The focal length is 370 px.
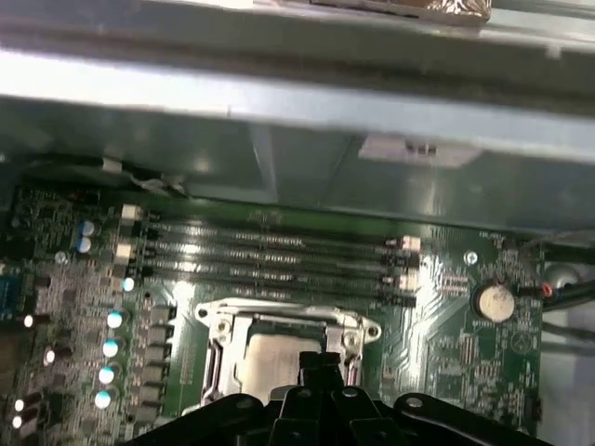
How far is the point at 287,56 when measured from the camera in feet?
0.200

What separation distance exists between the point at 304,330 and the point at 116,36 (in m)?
0.166

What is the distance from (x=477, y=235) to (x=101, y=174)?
204mm

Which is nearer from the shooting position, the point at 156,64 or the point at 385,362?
the point at 156,64

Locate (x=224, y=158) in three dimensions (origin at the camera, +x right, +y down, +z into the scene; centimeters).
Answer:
(-2.7, -2.6, 13.9)

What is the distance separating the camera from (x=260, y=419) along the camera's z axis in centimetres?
10.7

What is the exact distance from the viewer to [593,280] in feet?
0.718

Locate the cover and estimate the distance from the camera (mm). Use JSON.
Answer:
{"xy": [289, 319], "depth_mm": 200}

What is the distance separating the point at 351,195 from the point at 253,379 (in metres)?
0.109

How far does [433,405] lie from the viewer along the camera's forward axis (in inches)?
4.18

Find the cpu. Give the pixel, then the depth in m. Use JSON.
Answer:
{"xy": [268, 357], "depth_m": 0.194}

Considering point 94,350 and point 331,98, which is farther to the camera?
point 94,350

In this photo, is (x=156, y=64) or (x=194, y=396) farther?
(x=194, y=396)

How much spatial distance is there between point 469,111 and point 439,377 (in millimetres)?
182

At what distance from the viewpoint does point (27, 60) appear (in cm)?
6.1

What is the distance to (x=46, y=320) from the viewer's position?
19.7cm

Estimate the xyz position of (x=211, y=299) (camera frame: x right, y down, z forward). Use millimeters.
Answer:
(-46, 40, 203)

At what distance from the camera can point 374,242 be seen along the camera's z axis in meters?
0.206

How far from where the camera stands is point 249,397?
4.48 inches
